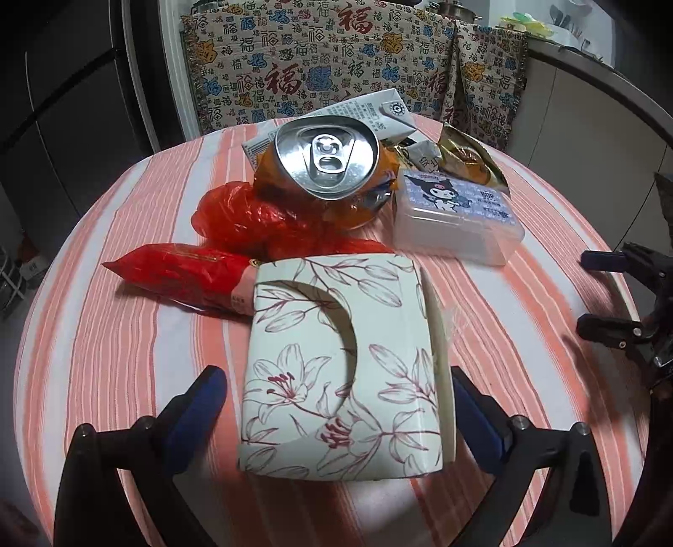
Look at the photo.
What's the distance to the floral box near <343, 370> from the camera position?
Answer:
0.077 metres
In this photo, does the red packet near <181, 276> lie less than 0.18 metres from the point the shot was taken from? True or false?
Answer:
true
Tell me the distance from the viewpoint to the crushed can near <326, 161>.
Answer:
0.108 metres
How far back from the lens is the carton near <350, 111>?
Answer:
0.141 metres
